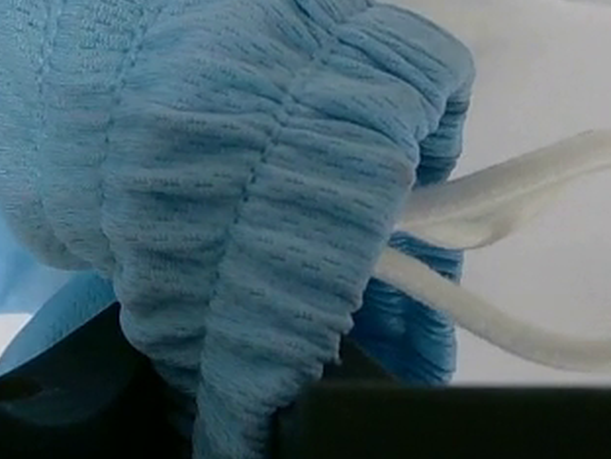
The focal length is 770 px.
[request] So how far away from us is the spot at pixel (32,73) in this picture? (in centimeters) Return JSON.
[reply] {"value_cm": 10.7}
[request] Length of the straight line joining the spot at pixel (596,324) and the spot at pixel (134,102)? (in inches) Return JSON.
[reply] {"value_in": 13.4}
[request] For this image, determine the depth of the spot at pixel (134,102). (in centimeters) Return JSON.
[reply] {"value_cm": 9.4}
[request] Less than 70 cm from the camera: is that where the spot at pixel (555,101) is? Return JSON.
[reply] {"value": true}
